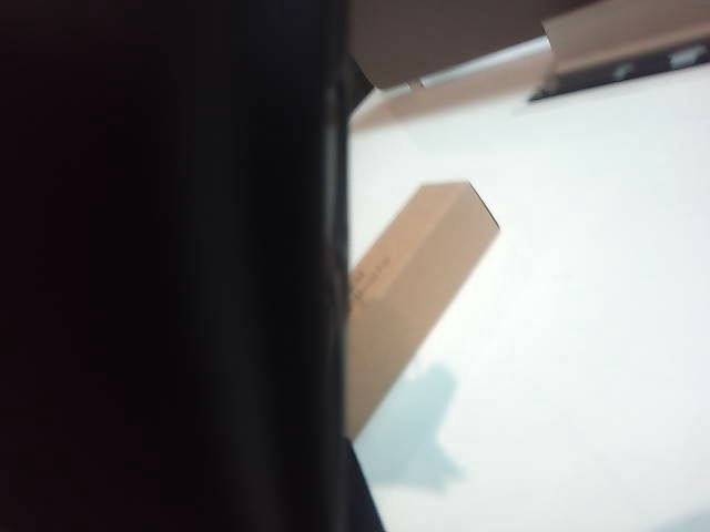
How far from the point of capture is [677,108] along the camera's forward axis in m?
0.467

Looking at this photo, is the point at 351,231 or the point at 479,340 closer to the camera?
the point at 479,340

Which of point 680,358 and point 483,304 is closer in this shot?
point 680,358

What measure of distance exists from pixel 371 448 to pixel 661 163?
33.9 cm

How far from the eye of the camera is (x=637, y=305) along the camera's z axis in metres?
0.347

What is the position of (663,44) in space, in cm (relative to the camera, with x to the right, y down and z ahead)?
(33.4, -24.2, 55.7)

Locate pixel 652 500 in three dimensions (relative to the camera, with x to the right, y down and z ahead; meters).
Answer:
(0.150, 0.122, 0.260)

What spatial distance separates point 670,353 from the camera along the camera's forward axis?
309 millimetres

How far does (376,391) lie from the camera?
1.390 feet

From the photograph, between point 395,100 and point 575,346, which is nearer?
point 575,346

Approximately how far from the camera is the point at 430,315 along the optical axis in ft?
1.486

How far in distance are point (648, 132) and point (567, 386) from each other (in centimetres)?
27.4

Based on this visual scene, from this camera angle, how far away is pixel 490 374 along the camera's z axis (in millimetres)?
381

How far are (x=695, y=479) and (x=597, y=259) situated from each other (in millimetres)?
182

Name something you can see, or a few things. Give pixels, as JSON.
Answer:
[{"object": "phone", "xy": [168, 267]}]

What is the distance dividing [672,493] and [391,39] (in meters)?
0.818

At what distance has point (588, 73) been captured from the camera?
0.615 meters

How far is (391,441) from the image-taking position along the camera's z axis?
0.393 m
